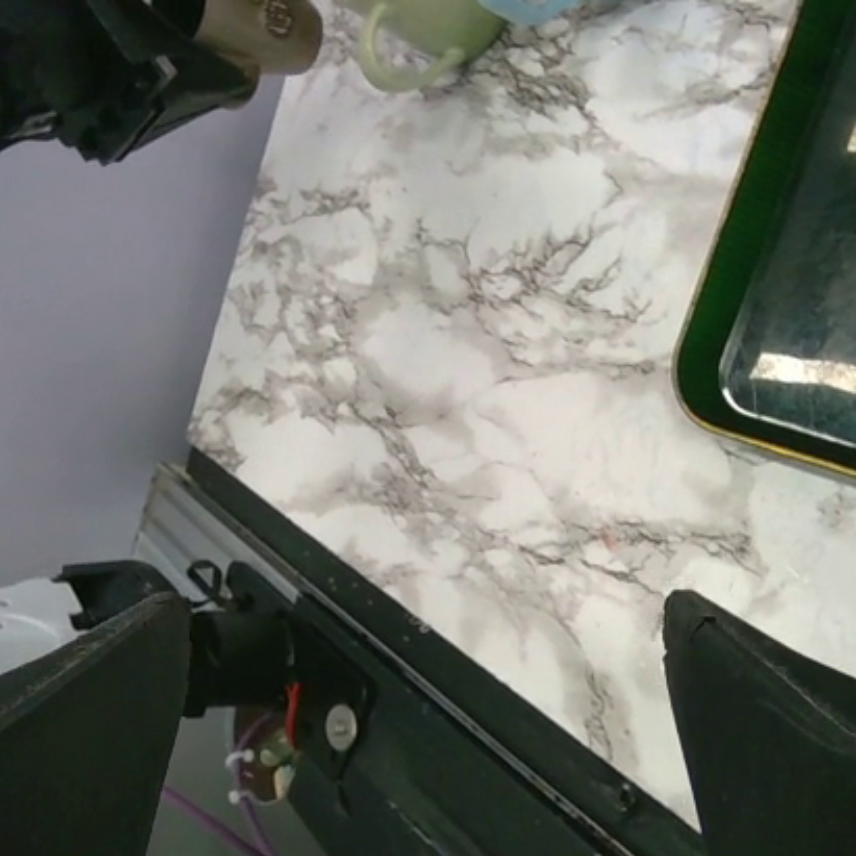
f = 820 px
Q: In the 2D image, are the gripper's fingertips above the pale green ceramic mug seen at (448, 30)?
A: No.
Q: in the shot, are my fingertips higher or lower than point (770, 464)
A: Lower.
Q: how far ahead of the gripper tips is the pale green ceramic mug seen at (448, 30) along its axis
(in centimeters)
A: 42.8cm.
